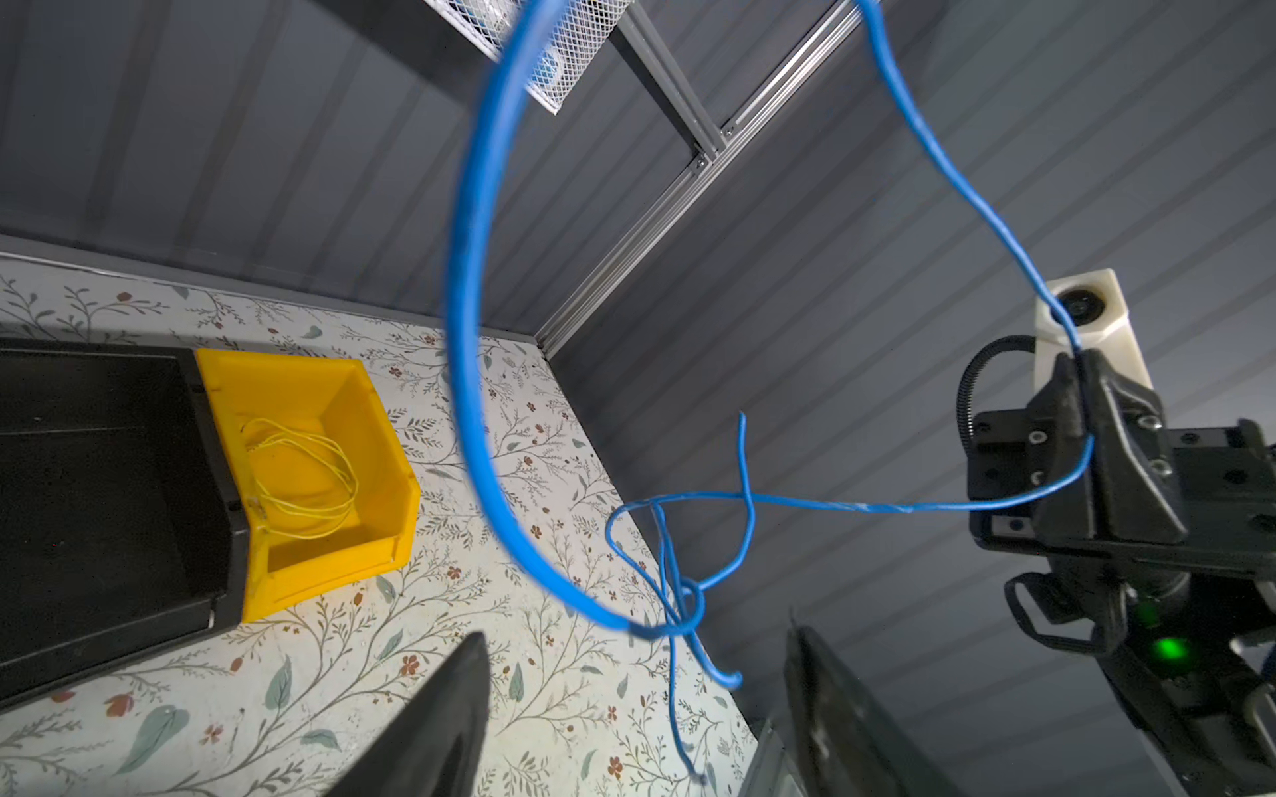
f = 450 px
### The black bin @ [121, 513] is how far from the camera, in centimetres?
About 30.4 cm.

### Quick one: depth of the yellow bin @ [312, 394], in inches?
About 16.3 in.

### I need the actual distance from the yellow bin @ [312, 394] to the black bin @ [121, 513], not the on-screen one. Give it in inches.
About 5.6 in.

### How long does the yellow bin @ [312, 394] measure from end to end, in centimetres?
About 18.2 cm.

